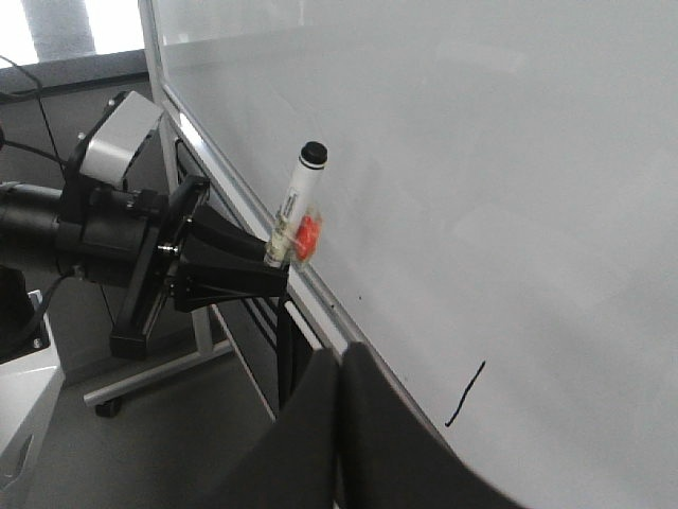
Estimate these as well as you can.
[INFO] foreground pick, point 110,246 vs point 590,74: point 590,74
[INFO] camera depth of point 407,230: 337 mm
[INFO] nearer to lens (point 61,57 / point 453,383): point 453,383
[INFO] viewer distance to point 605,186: 211 mm
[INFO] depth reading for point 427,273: 331 mm
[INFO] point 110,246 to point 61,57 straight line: 650 mm
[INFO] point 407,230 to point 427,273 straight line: 30 mm
